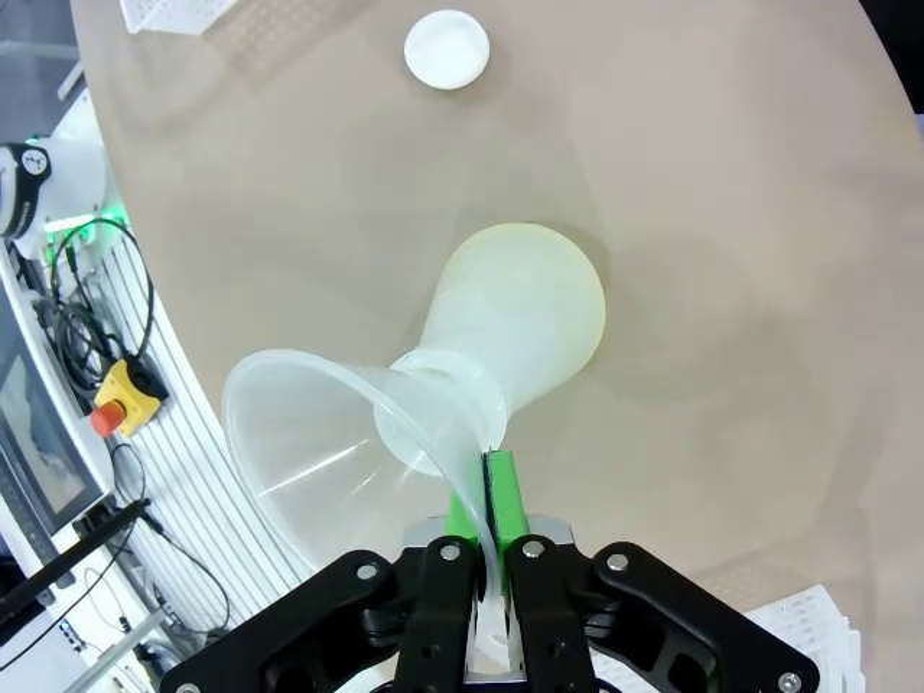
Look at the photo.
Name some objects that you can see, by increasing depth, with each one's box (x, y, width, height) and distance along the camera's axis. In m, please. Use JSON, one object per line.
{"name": "white bottle cap", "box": [404, 10, 85, 80], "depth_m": 0.294}
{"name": "white plastic basket", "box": [592, 585, 274, 108], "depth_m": 0.297}
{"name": "monitor", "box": [0, 253, 111, 284], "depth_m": 0.670}

